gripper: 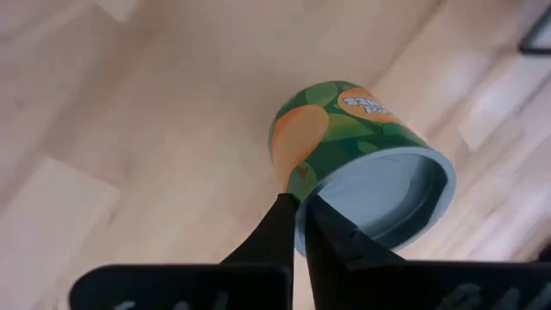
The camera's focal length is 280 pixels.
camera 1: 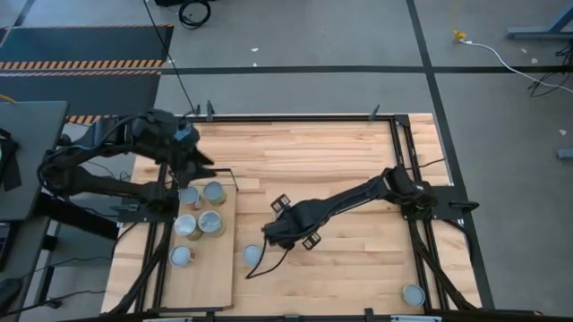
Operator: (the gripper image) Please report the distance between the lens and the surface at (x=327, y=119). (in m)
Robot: Depth: 0.124 m.
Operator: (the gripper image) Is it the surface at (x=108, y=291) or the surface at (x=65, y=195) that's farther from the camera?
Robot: My answer is the surface at (x=65, y=195).
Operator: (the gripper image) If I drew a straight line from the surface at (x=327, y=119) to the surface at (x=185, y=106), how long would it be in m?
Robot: Around 0.083 m, point to point.
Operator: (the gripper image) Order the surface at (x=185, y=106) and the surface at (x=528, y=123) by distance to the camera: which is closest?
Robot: It looks like the surface at (x=185, y=106) is nearer.
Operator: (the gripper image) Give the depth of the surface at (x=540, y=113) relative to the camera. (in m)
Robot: I'd estimate 0.269 m.
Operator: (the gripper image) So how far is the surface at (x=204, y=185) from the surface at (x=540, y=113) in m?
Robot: approx 0.322 m
